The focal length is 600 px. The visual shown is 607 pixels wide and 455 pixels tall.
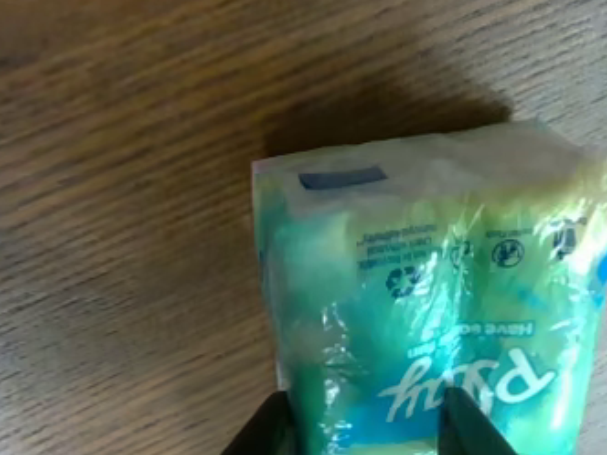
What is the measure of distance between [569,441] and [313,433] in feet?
0.16

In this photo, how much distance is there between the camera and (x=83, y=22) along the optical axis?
0.08 metres

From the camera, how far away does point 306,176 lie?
8.5 cm

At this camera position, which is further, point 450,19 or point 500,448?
point 450,19

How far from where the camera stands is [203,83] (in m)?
0.09

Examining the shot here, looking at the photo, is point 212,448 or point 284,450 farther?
point 212,448

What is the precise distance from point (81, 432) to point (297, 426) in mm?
44

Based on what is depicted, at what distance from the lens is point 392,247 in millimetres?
75

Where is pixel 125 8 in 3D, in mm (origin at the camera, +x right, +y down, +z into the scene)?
(-24, -29, 81)

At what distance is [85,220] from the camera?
0.306 feet

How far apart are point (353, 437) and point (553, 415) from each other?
0.04 meters

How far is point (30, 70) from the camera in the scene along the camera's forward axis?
0.08 metres

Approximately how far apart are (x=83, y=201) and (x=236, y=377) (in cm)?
4.3

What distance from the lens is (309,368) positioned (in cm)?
8.3

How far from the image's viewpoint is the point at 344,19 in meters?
0.09

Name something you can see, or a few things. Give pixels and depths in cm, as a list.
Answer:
- pack (426, 273): 7.7 cm

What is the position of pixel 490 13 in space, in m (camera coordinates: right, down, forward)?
(0.031, -0.035, 0.093)
